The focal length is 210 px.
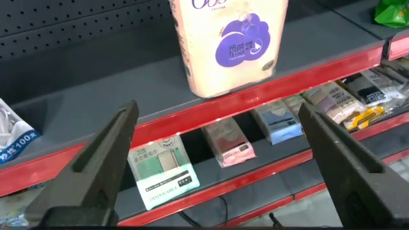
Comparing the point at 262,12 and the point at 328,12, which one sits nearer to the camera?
the point at 262,12

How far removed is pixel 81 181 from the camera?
0.072 m

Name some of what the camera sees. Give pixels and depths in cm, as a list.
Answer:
- shelved tissue pack (227, 44): 27.1 cm

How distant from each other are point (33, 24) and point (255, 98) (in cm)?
50.3

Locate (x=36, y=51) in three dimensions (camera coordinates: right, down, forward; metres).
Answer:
(-0.399, -0.157, 0.493)

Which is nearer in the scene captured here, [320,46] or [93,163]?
[93,163]

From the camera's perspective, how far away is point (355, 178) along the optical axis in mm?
76

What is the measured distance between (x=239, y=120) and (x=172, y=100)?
1.577 feet

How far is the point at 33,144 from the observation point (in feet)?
1.122

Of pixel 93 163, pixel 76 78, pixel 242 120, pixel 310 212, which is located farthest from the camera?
pixel 310 212

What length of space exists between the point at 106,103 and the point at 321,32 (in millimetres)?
445

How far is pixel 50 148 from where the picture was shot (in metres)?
0.330

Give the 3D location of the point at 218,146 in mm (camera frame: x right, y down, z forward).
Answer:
(48, 96, 706)

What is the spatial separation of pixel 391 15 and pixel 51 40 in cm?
73.1

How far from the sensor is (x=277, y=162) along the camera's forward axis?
0.688m

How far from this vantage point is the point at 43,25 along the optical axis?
1.516 feet

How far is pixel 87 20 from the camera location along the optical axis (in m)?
0.482

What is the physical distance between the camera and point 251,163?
2.276 ft
